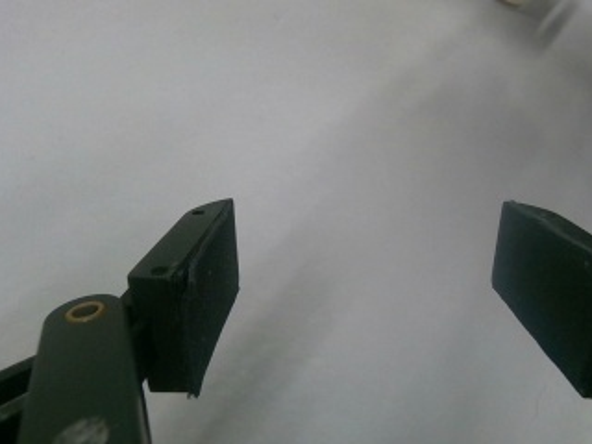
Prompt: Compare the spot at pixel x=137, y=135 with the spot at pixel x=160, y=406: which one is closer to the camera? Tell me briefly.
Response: The spot at pixel x=160, y=406 is closer to the camera.

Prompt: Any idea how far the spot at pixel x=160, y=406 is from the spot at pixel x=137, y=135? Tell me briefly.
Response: 10.9cm

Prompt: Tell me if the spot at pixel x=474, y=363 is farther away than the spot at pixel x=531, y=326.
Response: Yes

